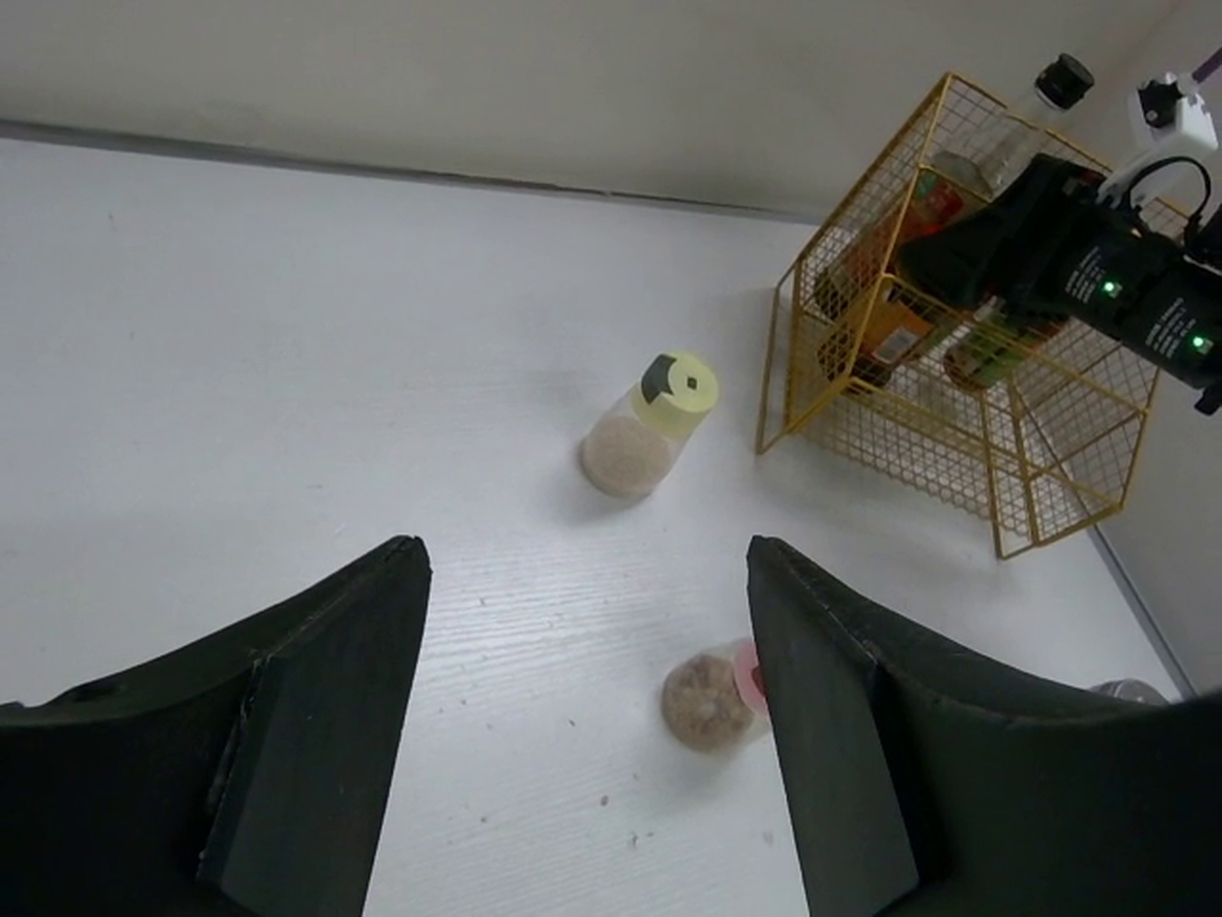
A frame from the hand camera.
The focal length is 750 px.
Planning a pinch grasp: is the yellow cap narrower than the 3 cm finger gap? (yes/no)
no
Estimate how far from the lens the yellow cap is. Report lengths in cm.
45.6 cm
